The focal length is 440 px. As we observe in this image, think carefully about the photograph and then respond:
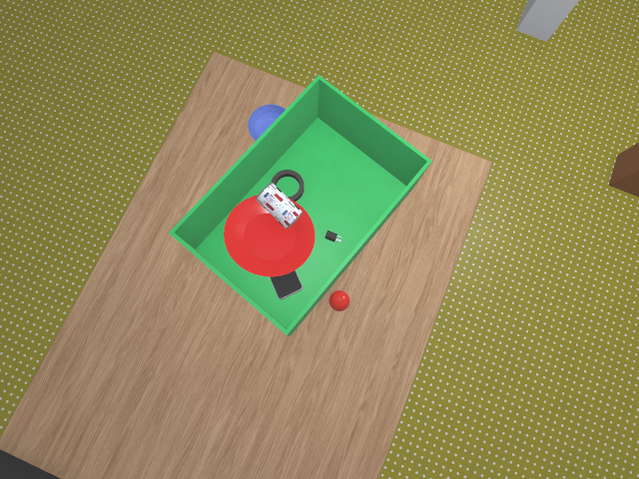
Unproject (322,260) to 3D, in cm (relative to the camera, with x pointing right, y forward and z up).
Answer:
(1.1, 133.5, -6.5)

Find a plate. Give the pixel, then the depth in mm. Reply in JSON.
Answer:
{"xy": [267, 239], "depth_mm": 1218}

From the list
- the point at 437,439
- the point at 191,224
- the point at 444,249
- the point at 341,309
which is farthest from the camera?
the point at 437,439

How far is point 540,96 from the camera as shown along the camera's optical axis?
228.6 cm

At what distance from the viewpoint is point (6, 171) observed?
213.2 cm

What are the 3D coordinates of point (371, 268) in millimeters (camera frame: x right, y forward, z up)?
(160, 1336, -90)

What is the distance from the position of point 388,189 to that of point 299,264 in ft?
1.353

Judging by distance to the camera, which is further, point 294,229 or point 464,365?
point 464,365

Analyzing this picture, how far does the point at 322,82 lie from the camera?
48.41 inches

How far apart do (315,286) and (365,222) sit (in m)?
0.257

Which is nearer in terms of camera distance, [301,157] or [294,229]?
[294,229]

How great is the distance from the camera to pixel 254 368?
1.264m

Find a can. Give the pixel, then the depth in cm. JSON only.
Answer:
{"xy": [279, 205], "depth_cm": 118.1}

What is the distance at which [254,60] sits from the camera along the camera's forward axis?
2.296 meters

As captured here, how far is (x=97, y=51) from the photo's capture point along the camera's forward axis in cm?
228.8

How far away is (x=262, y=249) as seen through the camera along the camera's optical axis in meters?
1.204

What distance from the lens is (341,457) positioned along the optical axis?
47.89 inches

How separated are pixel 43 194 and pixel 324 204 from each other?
1537 millimetres

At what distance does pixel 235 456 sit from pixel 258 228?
0.635 metres
